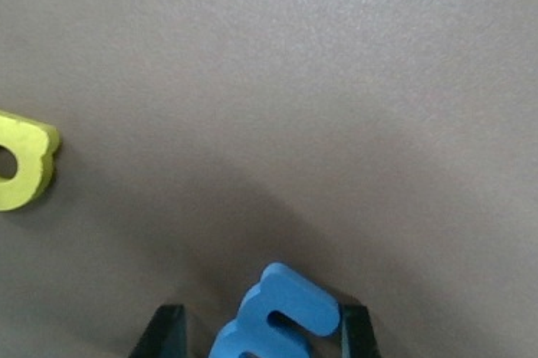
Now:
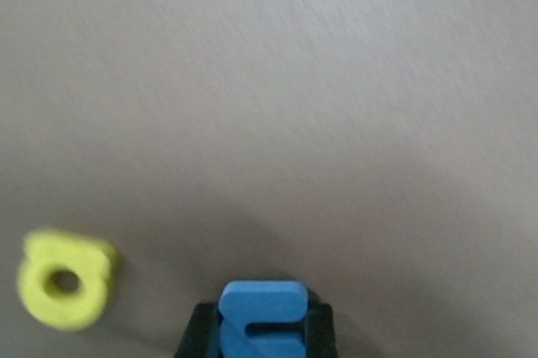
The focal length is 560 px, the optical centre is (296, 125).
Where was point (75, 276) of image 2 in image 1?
[10, 155]
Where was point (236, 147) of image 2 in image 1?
[194, 30]
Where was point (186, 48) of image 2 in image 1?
out of view
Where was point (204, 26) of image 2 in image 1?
out of view
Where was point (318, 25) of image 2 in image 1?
out of view
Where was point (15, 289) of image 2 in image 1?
out of view
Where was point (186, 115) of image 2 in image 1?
out of view
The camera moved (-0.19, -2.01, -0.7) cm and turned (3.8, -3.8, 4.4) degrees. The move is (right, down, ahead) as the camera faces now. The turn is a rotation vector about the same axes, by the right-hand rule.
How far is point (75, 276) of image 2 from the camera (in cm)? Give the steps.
Match in image 1: (10, 155)
Lens distortion: small
Without the rotation = (10, 155) rotated by (-3.8, 3.8, -4.4) degrees = (58, 211)
Disparity in y = 211 - 276 = -65 px
Pixels from centre = 211 - 125 = 86 px
Depth = (focal length * move down - pixels from centre * move ahead) / disparity = (560 * (-2.01) - 86 * (-0.7)) / (-65) = (-1125.6 - (-60.2)) / (-65) = -1065.4 / (-65) = 16.4 cm
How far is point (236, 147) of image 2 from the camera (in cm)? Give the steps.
Match in image 1: (194, 30)
Lens distortion: small
Without the rotation = (194, 30) rotated by (-3.8, 3.8, -4.4) degrees = (227, 75)
Disparity in y = 75 - 147 = -72 px
Pixels from centre = 75 - 125 = -50 px
Depth = (focal length * move down - pixels from centre * move ahead) / disparity = (560 * (-2.01) - (-50) * (-0.7)) / (-72) = (-1125.6 - 35) / (-72) = -1160.6 / (-72) = 16.1 cm
